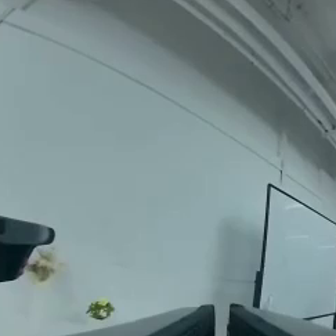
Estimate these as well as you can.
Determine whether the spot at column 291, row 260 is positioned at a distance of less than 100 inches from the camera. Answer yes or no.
yes
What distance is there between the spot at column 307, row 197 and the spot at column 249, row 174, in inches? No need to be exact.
Roughly 39 inches.
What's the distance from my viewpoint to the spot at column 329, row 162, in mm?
Approximately 2621 millimeters.
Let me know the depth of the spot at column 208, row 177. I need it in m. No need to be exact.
Somewhere near 1.45 meters.
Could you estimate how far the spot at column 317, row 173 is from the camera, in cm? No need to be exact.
The spot at column 317, row 173 sits about 233 centimeters away.
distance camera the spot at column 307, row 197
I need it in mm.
About 2013 millimeters.
